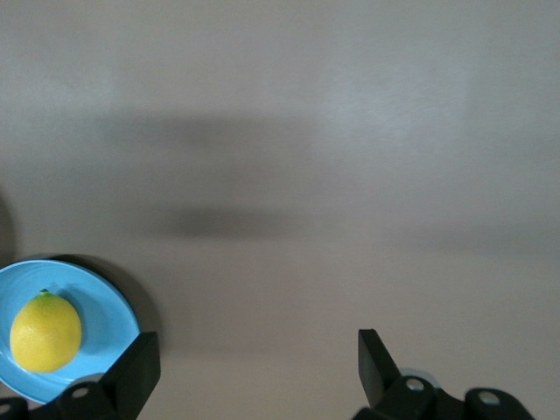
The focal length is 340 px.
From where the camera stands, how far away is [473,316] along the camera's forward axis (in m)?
0.392

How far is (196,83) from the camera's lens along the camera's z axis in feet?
1.108

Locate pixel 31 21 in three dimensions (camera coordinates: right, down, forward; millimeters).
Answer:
(-246, -186, 329)

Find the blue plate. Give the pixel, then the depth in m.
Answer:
(109,315), 0.401 m

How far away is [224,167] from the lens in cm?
35.8

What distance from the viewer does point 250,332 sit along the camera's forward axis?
40.9cm

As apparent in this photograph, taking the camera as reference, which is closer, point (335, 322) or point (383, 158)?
point (383, 158)

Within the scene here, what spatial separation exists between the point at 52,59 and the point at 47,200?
14.9 cm

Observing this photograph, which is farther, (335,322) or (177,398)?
(177,398)

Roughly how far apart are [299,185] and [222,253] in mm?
117

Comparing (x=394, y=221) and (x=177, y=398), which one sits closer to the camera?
(x=394, y=221)

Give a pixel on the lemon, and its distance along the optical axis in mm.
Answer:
(46, 332), 352 mm

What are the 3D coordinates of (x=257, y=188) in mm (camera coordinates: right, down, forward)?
(-26, -24, 363)

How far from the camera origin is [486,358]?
15.98 inches

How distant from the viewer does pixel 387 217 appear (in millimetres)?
365

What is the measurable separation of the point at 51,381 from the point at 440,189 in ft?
1.717

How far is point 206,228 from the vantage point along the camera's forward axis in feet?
1.237

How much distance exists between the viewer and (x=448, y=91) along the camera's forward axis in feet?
1.083

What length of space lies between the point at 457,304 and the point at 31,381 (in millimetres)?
530
